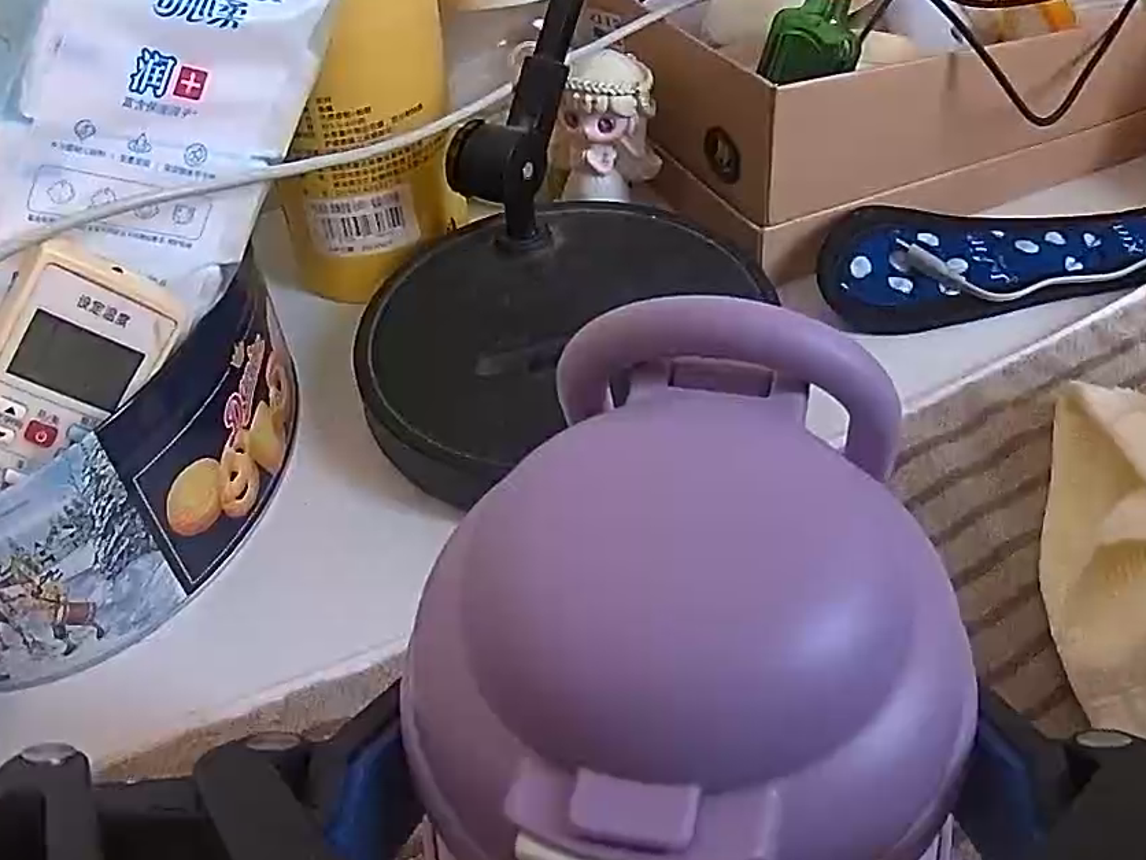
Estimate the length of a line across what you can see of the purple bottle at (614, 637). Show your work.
Physical span: about 6.0 cm
Opposite edges: (410, 639), (966, 636)
Apparent span = sqrt((966 - 410)^2 + (639 - 636)^2) = 556 px
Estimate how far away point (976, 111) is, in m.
0.422
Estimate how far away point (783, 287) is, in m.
0.426
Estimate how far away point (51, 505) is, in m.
0.255
